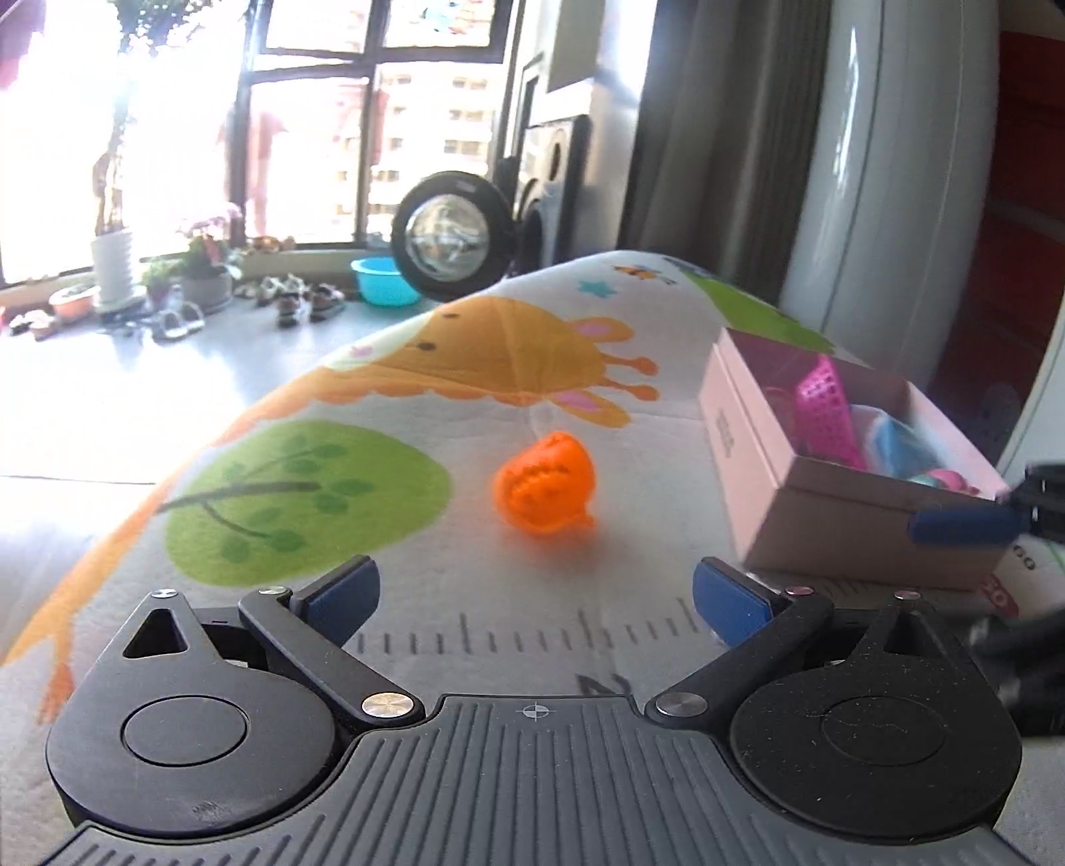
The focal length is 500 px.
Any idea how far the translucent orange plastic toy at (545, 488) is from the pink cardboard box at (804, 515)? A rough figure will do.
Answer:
13 cm.
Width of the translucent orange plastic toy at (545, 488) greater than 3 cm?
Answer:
Yep.
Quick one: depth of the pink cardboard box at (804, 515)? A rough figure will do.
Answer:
21 cm.
